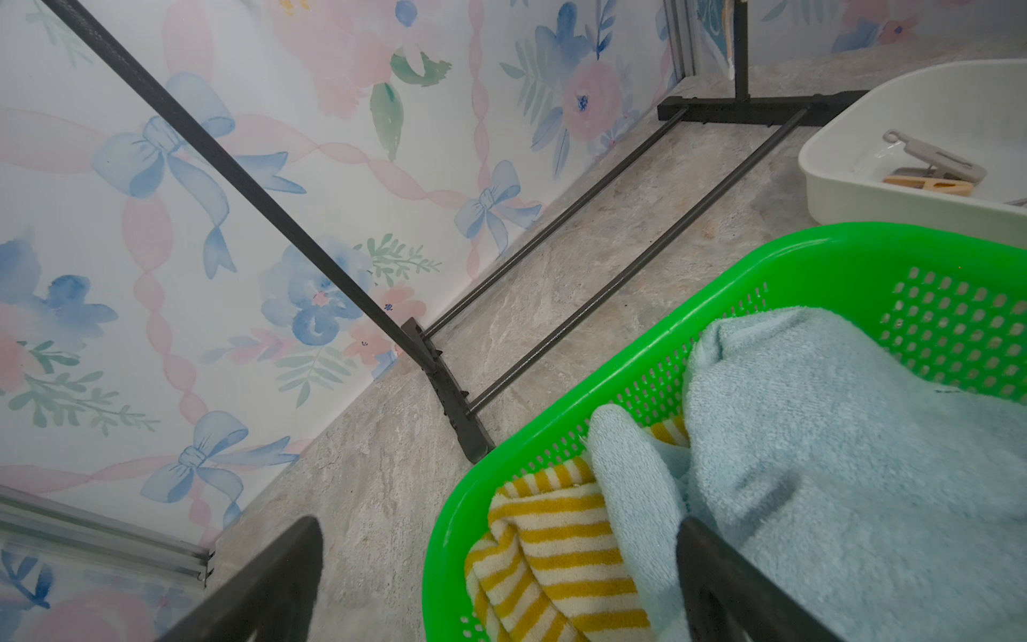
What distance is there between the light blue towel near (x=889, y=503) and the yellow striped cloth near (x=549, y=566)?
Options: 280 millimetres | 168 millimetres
168 millimetres
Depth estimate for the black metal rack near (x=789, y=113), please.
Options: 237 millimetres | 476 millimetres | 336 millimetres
476 millimetres
